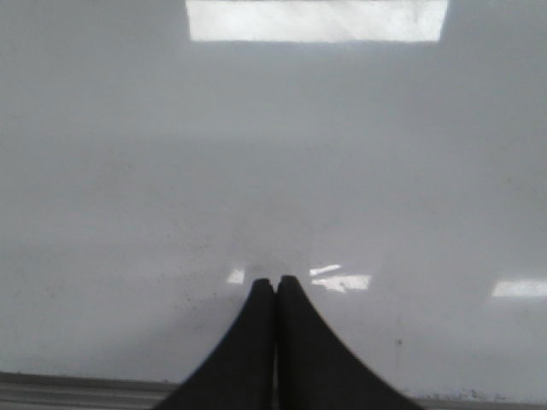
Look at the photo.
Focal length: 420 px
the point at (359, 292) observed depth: 0.14 meters.
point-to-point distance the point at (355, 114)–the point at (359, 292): 0.06 meters.
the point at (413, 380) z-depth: 0.14 meters.
